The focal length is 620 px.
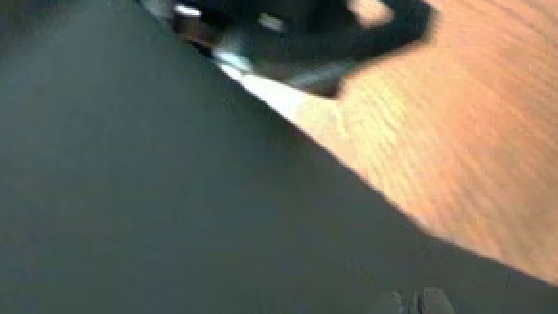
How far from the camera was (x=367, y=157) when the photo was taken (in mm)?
637

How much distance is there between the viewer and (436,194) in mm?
471

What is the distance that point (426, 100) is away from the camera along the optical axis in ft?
1.806

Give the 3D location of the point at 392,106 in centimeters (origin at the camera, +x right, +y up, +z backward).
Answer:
(11.5, 5.1, -62.1)

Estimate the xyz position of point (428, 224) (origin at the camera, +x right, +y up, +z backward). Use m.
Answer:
(0.114, -0.052, -0.464)

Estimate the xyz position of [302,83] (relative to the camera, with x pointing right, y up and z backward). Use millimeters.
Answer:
(11, 33, -279)

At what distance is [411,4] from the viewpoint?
225mm

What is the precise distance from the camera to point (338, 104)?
2.610 ft

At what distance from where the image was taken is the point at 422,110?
1.812ft

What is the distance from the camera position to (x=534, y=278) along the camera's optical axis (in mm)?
306

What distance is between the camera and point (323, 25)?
271 mm

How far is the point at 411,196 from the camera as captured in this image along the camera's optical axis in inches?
20.06
